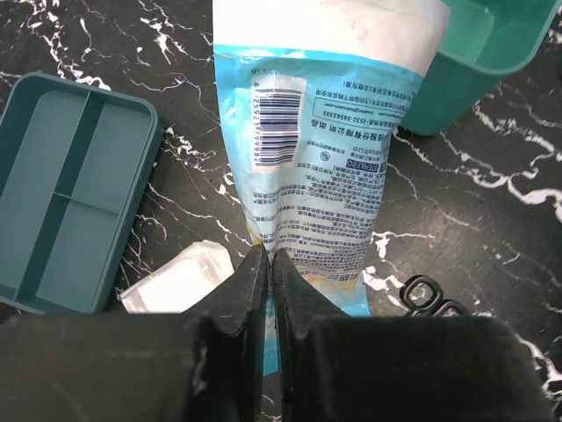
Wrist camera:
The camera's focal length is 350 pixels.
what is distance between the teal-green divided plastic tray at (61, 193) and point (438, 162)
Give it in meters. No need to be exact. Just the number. 0.36
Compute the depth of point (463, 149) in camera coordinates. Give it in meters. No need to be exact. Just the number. 0.31
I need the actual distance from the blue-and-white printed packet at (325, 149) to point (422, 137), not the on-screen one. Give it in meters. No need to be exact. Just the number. 0.23
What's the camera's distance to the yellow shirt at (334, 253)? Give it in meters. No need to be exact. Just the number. not in the image
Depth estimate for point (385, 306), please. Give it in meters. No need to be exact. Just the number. 0.30
